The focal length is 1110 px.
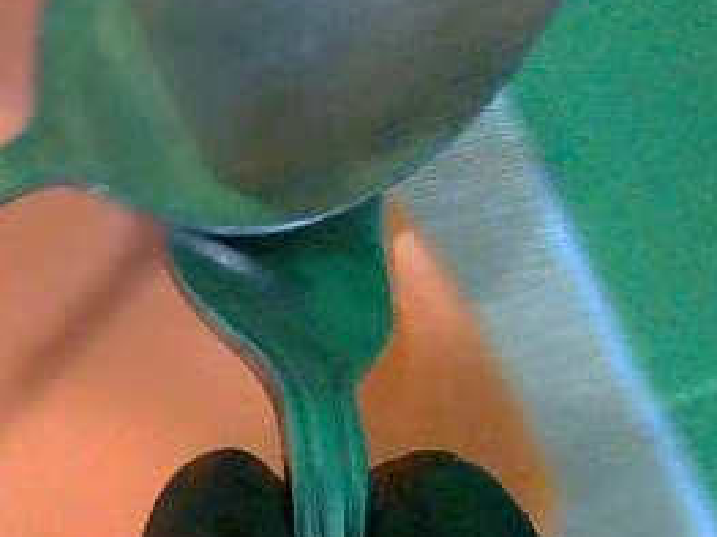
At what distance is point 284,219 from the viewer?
4.62 inches

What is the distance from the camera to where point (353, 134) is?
0.123 m

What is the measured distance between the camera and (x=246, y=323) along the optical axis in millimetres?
108

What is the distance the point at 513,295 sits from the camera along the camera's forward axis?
0.728ft

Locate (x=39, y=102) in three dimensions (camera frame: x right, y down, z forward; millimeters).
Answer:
(-34, -18, 118)

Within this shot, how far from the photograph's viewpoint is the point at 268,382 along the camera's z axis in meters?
0.103

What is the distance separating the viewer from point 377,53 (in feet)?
0.401

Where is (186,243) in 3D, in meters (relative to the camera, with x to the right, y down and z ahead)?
(-0.018, -0.002, 0.115)

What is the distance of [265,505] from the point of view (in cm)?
8.2

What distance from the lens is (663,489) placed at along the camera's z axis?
22.3cm

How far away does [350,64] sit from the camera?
0.400 ft
